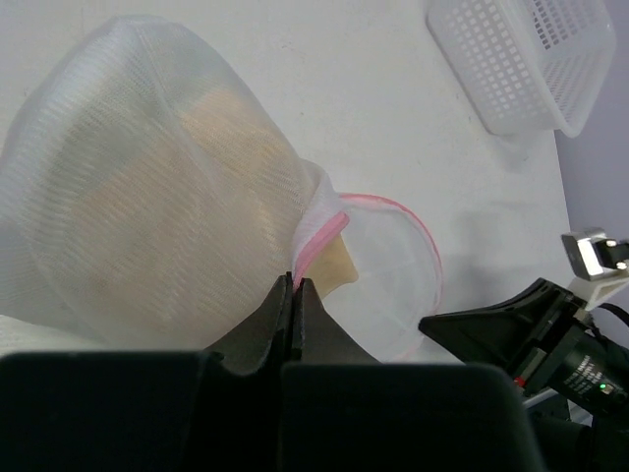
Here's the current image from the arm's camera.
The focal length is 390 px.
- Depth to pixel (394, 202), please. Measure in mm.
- Somewhere near 416 mm.
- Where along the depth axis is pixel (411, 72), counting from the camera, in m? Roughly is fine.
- 0.47 m from the camera.
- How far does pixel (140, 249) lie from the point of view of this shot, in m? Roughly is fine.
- Roughly 0.26 m from the viewpoint.
